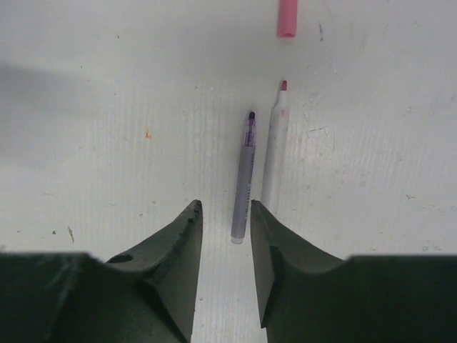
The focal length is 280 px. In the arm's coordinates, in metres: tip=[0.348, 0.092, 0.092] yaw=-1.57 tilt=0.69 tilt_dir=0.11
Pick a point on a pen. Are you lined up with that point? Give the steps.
Pen: at (248, 149)
Where the gripper would land if lowered vertically: (236, 176)
Gap right in the picture: about 0.010 m
Gap up in the picture: about 0.022 m
Picture right, in the arm's axes = (cos(yaw), sin(yaw)) = (cos(-1.57), sin(-1.57)) = (0.001, -1.000)
Picture up, in the arm's axes = (-sin(yaw), cos(yaw)) = (1.000, 0.001)
Move = gap right * picture right + gap up * picture up = 0.010 * (0.001, -1.000) + 0.022 * (1.000, 0.001) = (0.022, -0.010) m
New position = tip + move = (0.348, 0.092) + (0.022, -0.010) = (0.370, 0.082) m
Length of the move = sqrt(0.022^2 + (-0.010)^2) = 0.024 m
Lined up (within 0.02 m)? 0.024 >= 0.02, so no
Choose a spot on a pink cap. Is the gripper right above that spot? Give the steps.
Pink cap: at (286, 24)
Where the gripper would land if lowered vertically: (236, 176)
Gap right in the picture: about 0.035 m
Gap up in the picture: about 0.110 m
Picture right, in the arm's axes = (cos(yaw), sin(yaw)) = (cos(-1.57), sin(-1.57)) = (0.001, -1.000)
Picture up, in the arm's axes = (-sin(yaw), cos(yaw)) = (1.000, 0.001)
Move = gap right * picture right + gap up * picture up = 0.035 * (0.001, -1.000) + 0.110 * (1.000, 0.001) = (0.110, -0.035) m
New position = tip + move = (0.348, 0.092) + (0.110, -0.035) = (0.458, 0.057) m
Length of the move = sqrt(0.110^2 + (-0.035)^2) = 0.115 m
Lined up (within 0.02 m)? 0.115 >= 0.02, so no
